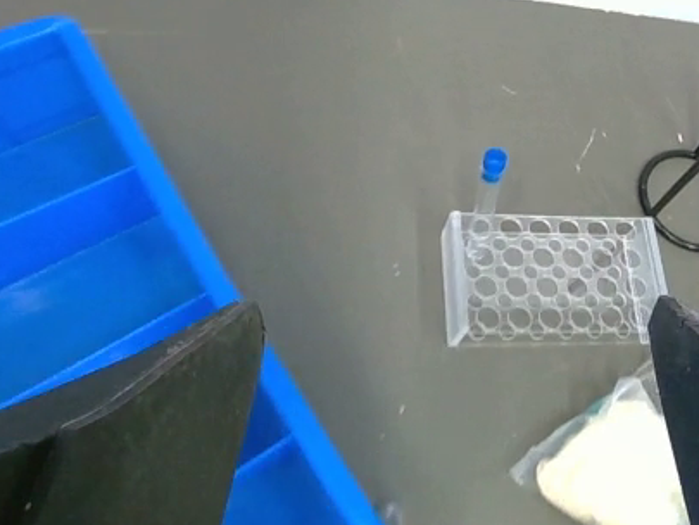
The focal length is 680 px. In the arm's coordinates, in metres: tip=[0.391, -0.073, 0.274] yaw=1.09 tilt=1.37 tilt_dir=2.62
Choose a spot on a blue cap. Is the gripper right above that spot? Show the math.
Blue cap: pixel (496, 159)
Going straight down, the gripper lands at: (363, 480)
Offset right in the image ≈ 0.055 m
Offset up in the image ≈ 0.155 m
Image right, in the arm's axes = (cos(yaw), sin(yaw)) = (cos(1.09), sin(1.09)) = (0.462, 0.887)
Image up, in the arm's axes = (-sin(yaw), cos(yaw)) = (-0.887, 0.462)
Move = offset right · image right + offset up · image up = 0.055 · (0.462, 0.887) + 0.155 · (-0.887, 0.462) = (-0.112, 0.120) m
Goal = tip + move = (0.391, -0.073) + (-0.112, 0.120) = (0.279, 0.047) m
Length of the move = √((-0.112)² + 0.120²) = 0.164 m
Lined up (within 0.02 m)? 0.164 ≥ 0.02, so no
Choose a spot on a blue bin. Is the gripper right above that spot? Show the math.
Blue bin: pixel (47, 242)
Going straight down, the gripper lands at: (363, 480)
Offset right in the image ≈ -0.183 m
Offset up in the image ≈ 0.112 m
Image right, in the arm's axes = (cos(yaw), sin(yaw)) = (cos(1.09), sin(1.09)) = (0.462, 0.887)
Image up, in the arm's axes = (-sin(yaw), cos(yaw)) = (-0.887, 0.462)
Move = offset right · image right + offset up · image up = -0.183 · (0.462, 0.887) + 0.112 · (-0.887, 0.462) = (-0.184, -0.111) m
Goal = tip + move = (0.391, -0.073) + (-0.184, -0.111) = (0.207, -0.184) m
Length of the move = √((-0.184)² + (-0.111)²) = 0.215 m
Lined up (within 0.02 m)? 0.215 ≥ 0.02, so no
